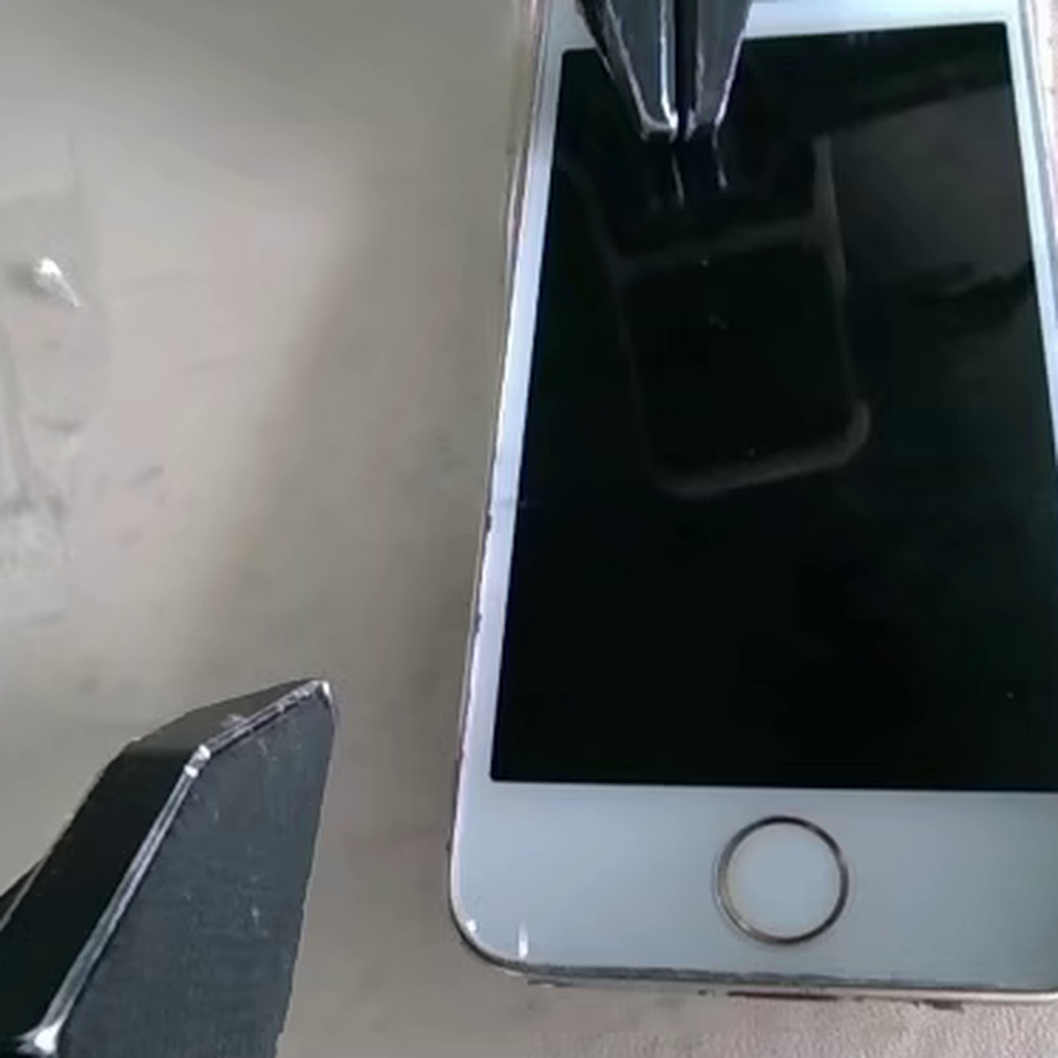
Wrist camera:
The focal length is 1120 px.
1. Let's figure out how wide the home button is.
0.4 inches
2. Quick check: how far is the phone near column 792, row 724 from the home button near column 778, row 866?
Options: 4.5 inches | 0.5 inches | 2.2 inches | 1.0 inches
0.5 inches
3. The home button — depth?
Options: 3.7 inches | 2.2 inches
3.7 inches
